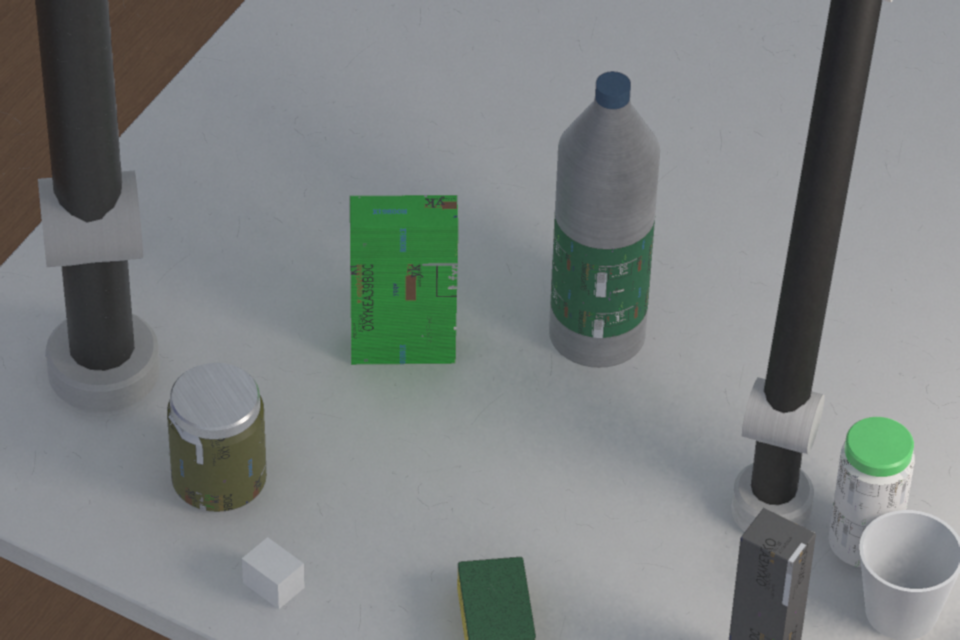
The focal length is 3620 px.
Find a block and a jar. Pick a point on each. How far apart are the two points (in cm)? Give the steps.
Block: pixel (273, 573), depth ≈ 303.8 cm
Jar: pixel (216, 437), depth ≈ 304.9 cm
Difference in the image plane ≈ 12.4 cm
Depth difference = 304.9 − 303.8 = 1.1 cm
Straight-line distance = √(difference in the image plane² + depth difference²) = √(12.4² + 1.1²) = 12.4 cm
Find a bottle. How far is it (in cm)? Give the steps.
Pixel: (603, 229)
Edges: (554, 216), (654, 222)
Size in the image = √((654 − 554)² + (222 − 216)²) = 100 px
Physical size ≈ 8.7 cm
Distance from the camera = focal length × physical size ÷ size in the image = 3620 × 8.7 ÷ 100 = 314.9 cm
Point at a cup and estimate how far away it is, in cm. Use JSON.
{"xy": [907, 571], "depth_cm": 307.2}
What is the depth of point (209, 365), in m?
3.088
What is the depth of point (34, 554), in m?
3.091
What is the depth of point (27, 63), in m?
4.781
